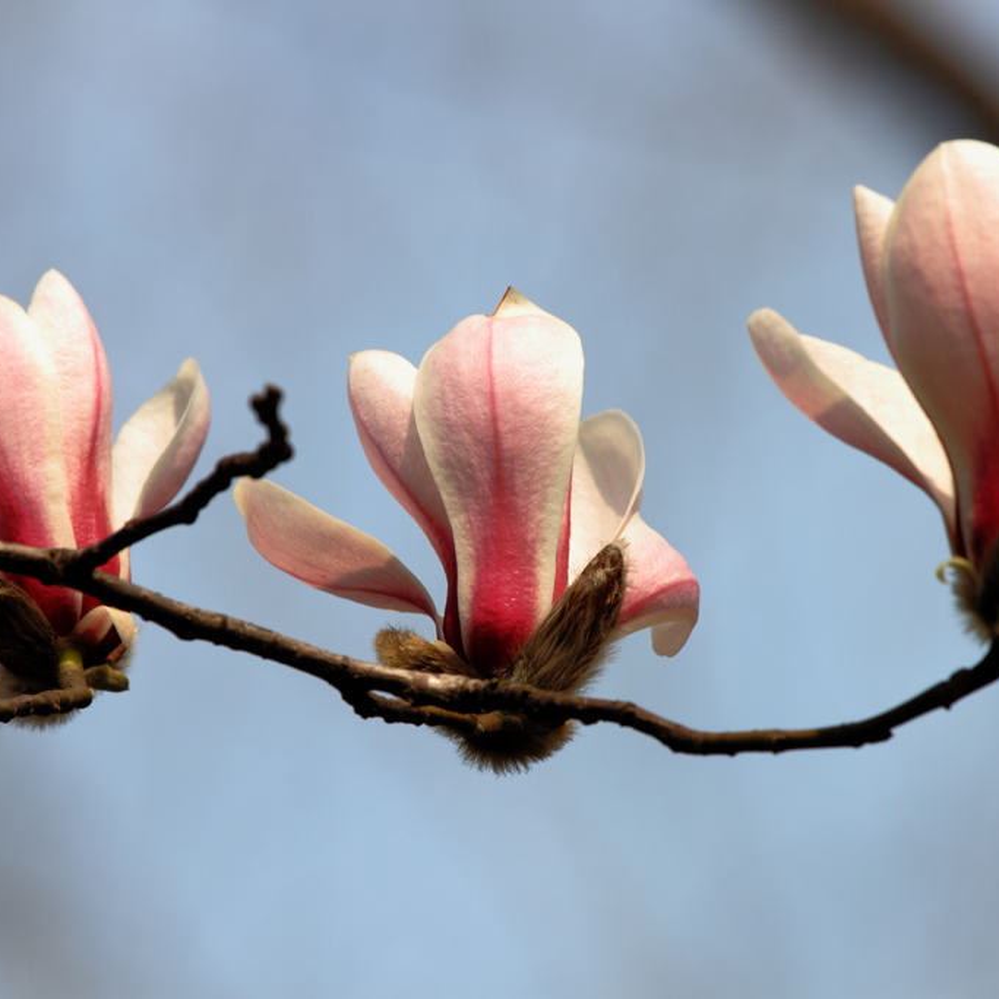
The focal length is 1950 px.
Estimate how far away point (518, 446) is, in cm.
37.5
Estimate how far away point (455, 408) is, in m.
0.38
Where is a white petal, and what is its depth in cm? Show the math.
Position in the image: (857, 404)
Edges: (752, 318), (954, 486)
Span in the image = sqrt((954 - 752)^2 + (486 - 318)^2) = 263 px
True span: about 4.8 cm
Distance from the camera = focal length * true span / span in the image = 1950 * 4.8 / 263 = 35.6 cm
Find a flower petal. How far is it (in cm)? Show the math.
Position in the image: (985, 323)
Edges: (964, 144), (982, 555)
Span in the image = sqrt((982 - 964)^2 + (555 - 144)^2) = 411 px
True span: about 7.1 cm
Distance from the camera = focal length * true span / span in the image = 1950 * 7.1 / 411 = 33.7 cm
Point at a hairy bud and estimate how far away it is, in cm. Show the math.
Position in the image: (533, 666)
Edges: (448, 732), (625, 594)
Span in the image = sqrt((625 - 448)^2 + (732 - 594)^2) = 224 px
True span: about 4.3 cm
Distance from the camera = focal length * true span / span in the image = 1950 * 4.3 / 224 = 37.4 cm
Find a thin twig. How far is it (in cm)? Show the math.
Position in the image: (208, 484)
Edges: (92, 566), (284, 426)
Span in the image = sqrt((284 - 92)^2 + (566 - 426)^2) = 238 px
True span: about 3.9 cm
Distance from the camera = focal length * true span / span in the image = 1950 * 3.9 / 238 = 32.0 cm
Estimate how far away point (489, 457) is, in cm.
37.6
